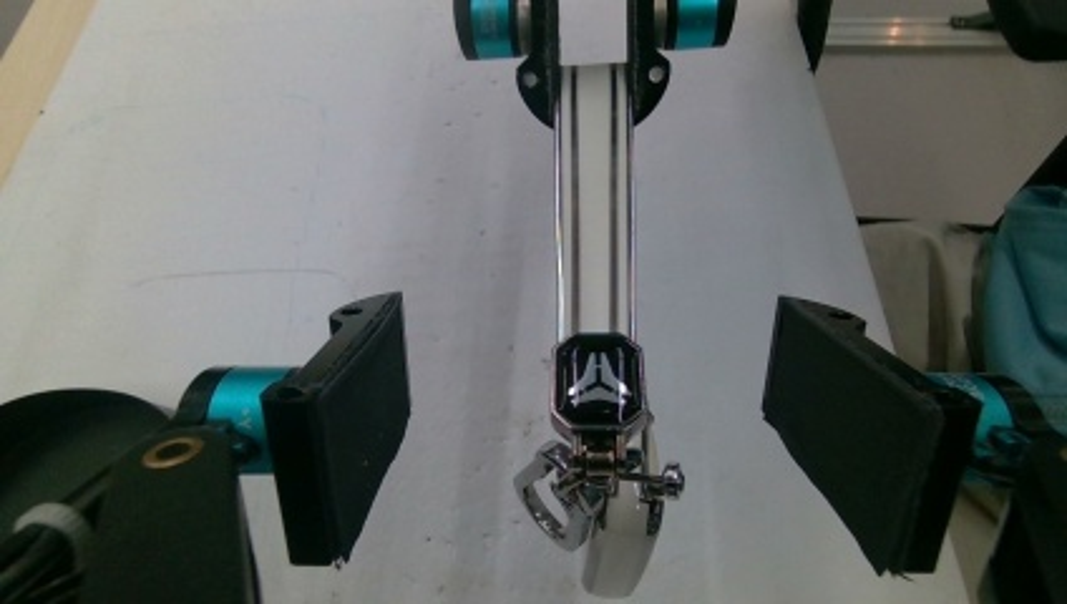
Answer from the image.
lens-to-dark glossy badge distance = 4 in
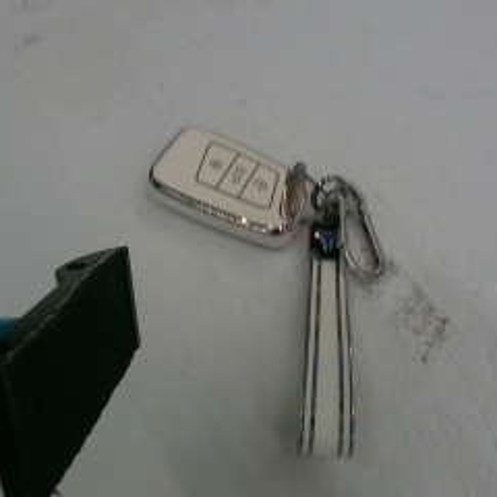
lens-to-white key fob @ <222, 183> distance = 7 in
